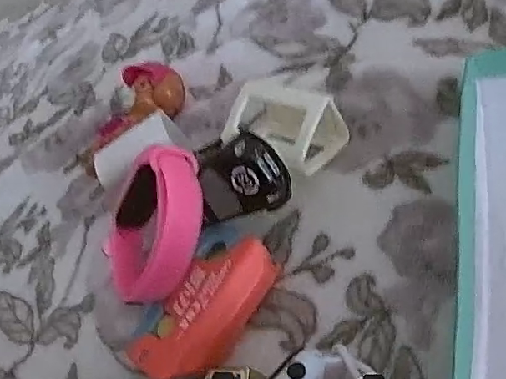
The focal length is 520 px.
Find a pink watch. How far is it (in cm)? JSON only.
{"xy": [159, 194], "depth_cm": 18.7}
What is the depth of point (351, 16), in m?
0.280
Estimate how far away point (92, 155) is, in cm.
29.8
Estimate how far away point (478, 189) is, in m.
0.186
